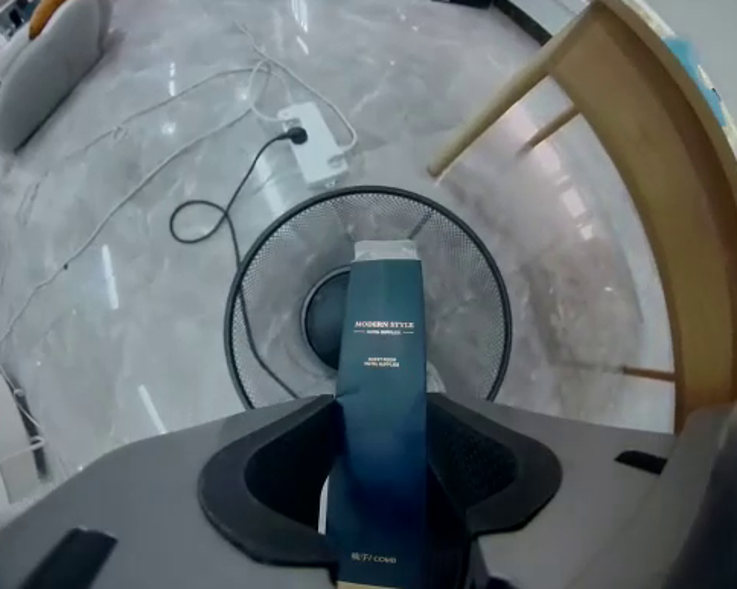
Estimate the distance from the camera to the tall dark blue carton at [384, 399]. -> 9.9 centimeters.
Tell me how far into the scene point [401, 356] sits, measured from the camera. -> 10.3 centimeters.
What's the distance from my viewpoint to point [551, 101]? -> 59.3 centimeters.
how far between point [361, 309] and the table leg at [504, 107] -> 40.5 centimeters.
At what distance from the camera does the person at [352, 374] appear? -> Not found.
